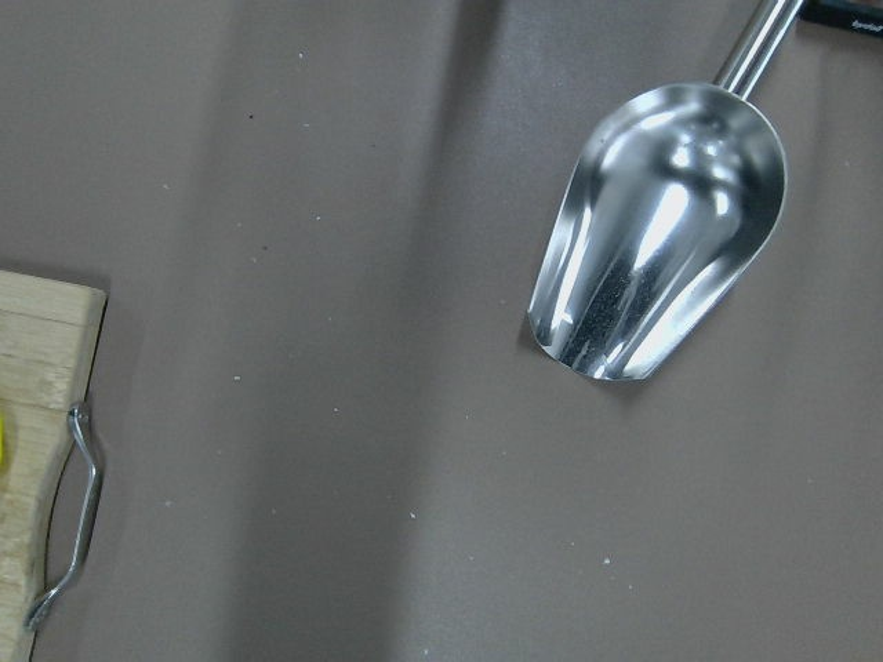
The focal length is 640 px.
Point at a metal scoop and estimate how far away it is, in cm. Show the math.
Position in the image: (676, 193)
Edges: (603, 120), (761, 246)
Size in pixels = √((761 - 603)² + (246 - 120)²) = 202 px
Physical size ≈ 9.7 cm
Distance from the camera = focal length × physical size / size in pixels = 640 × 9.7 / 202 = 30.7 cm
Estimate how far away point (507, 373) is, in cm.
34.0
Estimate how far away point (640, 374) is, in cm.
31.9
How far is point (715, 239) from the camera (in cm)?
30.9
